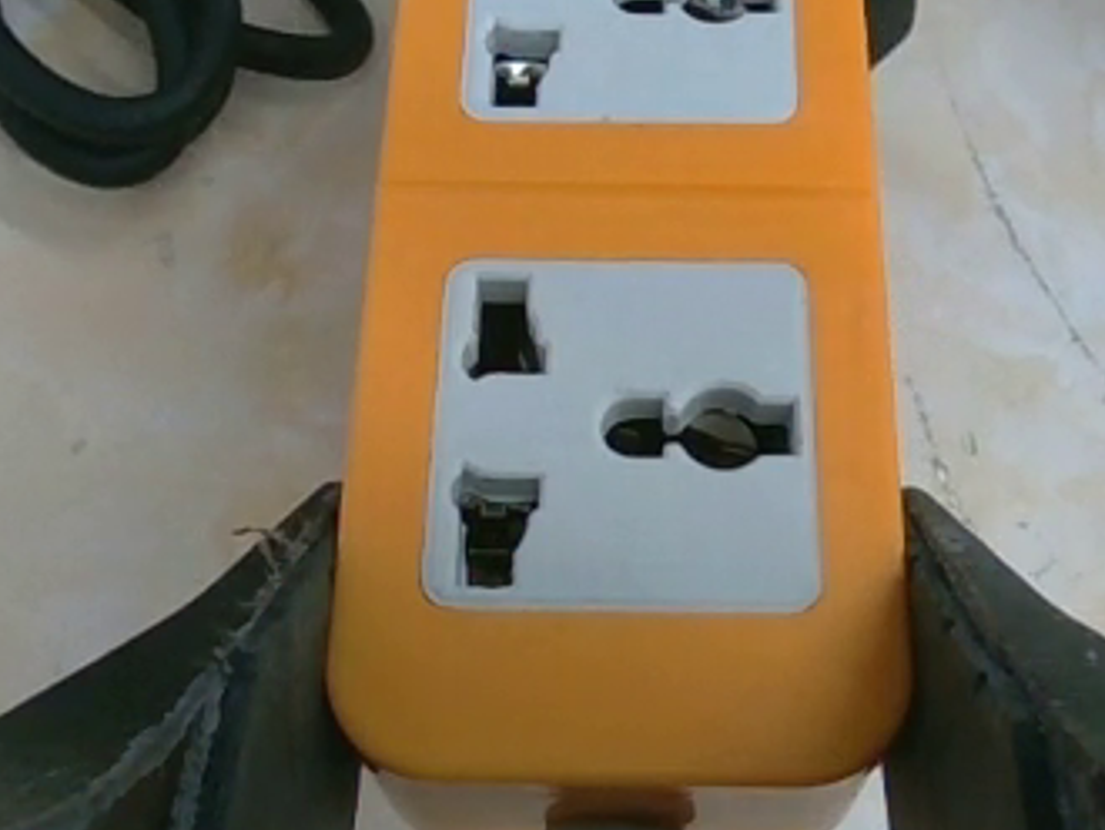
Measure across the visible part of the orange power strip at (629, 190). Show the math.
True span ~ 4.8 cm
Opposite edges: (380, 190), (875, 190)
Apparent span = 875 - 380 = 495 px
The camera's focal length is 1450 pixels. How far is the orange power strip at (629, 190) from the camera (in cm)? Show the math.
Distance = focal length * true span / apparent span = 1450 * 4.8 / 495 = 14.1 cm
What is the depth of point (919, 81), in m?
0.275
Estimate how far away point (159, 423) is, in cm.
21.9
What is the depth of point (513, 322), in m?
0.135
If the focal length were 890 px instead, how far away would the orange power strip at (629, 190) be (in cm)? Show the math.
Distance = focal length * true span / apparent span = 890 * 4.8 / 495 = 8.6 cm
